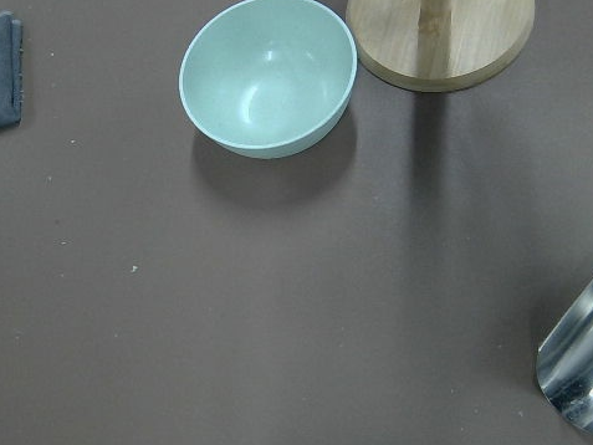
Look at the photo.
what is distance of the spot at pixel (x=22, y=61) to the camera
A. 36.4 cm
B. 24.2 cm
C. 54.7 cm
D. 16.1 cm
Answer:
C. 54.7 cm
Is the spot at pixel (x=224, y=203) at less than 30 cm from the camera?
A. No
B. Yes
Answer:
A. No
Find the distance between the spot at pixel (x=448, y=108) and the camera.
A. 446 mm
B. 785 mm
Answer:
A. 446 mm
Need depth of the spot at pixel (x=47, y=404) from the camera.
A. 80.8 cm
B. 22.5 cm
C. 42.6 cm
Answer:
C. 42.6 cm
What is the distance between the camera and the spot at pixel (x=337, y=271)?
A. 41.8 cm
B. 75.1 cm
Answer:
A. 41.8 cm
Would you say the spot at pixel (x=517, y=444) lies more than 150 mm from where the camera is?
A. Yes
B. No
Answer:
A. Yes
